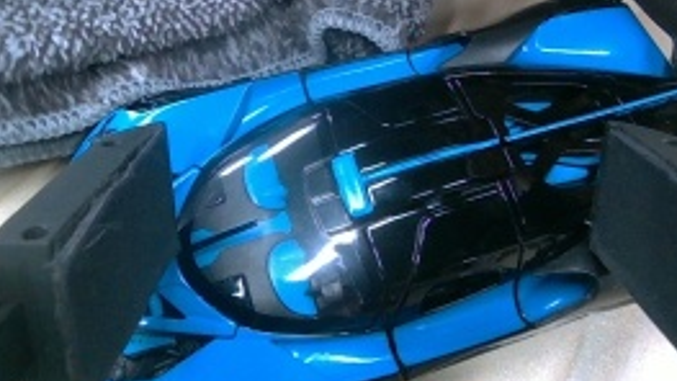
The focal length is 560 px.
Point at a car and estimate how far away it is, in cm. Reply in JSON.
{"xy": [384, 173], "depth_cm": 9.8}
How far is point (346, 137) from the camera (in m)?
0.10
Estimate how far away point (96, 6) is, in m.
0.12
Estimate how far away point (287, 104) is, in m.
0.12
